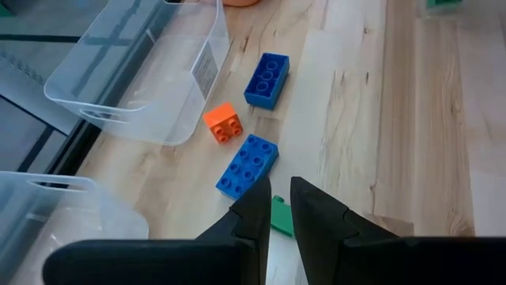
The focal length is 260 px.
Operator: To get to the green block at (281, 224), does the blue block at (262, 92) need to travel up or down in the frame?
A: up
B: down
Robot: B
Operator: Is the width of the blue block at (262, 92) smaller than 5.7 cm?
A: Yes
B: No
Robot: A
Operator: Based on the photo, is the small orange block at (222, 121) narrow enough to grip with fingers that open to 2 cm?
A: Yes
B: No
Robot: B
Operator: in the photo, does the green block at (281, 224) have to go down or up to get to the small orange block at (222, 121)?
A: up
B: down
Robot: A
